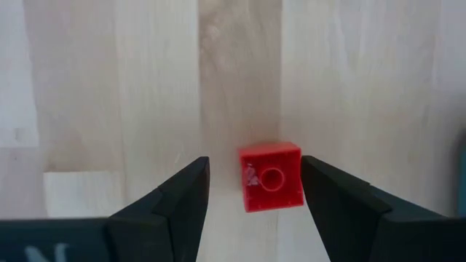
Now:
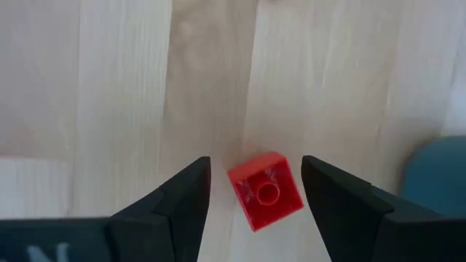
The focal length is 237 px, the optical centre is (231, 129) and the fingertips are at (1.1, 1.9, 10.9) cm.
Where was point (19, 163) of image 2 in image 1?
[77, 175]
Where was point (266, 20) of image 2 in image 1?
[292, 12]
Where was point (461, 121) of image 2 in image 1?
out of view
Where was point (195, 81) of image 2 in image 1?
[227, 80]
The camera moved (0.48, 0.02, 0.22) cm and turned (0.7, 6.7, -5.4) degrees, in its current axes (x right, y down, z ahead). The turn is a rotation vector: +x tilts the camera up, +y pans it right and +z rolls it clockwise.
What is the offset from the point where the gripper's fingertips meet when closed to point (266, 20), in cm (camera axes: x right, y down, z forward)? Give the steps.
In image 1: (292, 12)
Lens distortion: small
Corrected for the turn = (292, 12) rotated by (-0.7, -6.7, 5.4) degrees = (273, 23)
Parallax in x = 273 - 266 = 7 px, too small to triangulate
Estimated depth ~ 13.7 cm
Right of the camera = (x - centre x) * depth / focal length = (266 - 231) * 13.7 / 237 = 2.0 cm
Down from the camera = (y - centre y) * depth / focal length = (20 - 129) * 13.7 / 237 = -6.3 cm
Offset = (right, down, depth) - fingertips = (2.0, -6.3, 13.7) - (1.1, 1.9, 10.9) = (0.9, -8.2, 2.8) cm
Would the fingertips close on that exact spot? no
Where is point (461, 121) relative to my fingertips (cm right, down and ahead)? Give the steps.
In image 1: out of view, so can't triangulate
Estimated depth ~ 16.6 cm
Right of the camera ~ 16.3 cm
Down from the camera ~ -0.5 cm
Offset = (right, down, depth) - fingertips = (16.3, -0.5, 16.6) - (1.1, 1.9, 10.9) = (15.2, -2.4, 5.7) cm
Would the fingertips close on that exact spot? no
